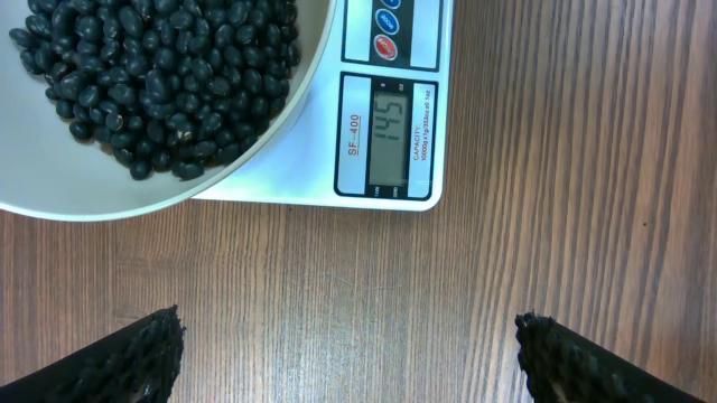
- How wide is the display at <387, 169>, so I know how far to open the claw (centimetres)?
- 1.9cm.
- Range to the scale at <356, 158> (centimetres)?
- 19.9cm.
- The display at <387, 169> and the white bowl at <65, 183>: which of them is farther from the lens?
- The display.
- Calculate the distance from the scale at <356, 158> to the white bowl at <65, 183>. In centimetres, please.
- 13.0cm.
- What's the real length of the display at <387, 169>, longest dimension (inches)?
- 2.0in.
